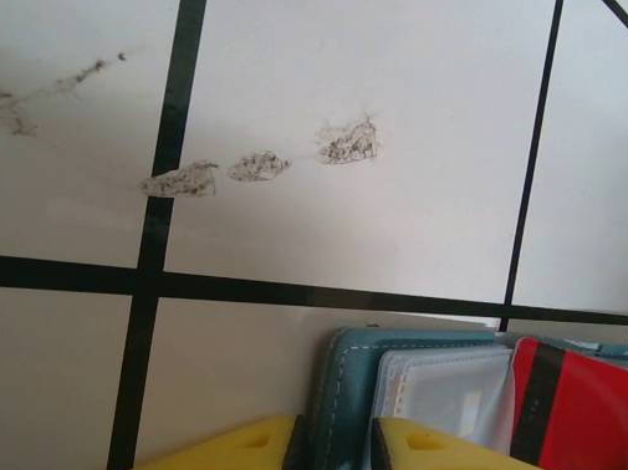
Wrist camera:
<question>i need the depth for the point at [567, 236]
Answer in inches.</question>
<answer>Around 6.0 inches.</answer>
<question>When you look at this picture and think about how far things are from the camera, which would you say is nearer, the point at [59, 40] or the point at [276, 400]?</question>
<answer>Looks like the point at [59, 40].</answer>
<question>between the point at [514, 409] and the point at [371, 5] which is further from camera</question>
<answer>Farther: the point at [514, 409]</answer>
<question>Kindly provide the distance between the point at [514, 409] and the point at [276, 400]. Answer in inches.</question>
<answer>Straight line: 2.9 inches.</answer>
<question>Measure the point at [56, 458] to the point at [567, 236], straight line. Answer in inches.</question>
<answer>Straight line: 5.8 inches.</answer>
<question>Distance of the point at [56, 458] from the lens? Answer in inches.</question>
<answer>Maybe 2.7 inches.</answer>
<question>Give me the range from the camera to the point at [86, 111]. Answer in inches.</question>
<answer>Close to 2.6 inches.</answer>
